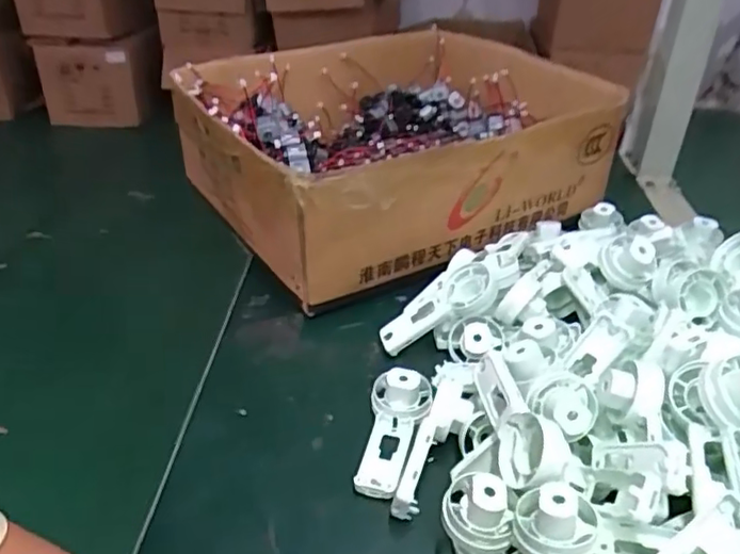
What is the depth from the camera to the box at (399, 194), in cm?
66.7
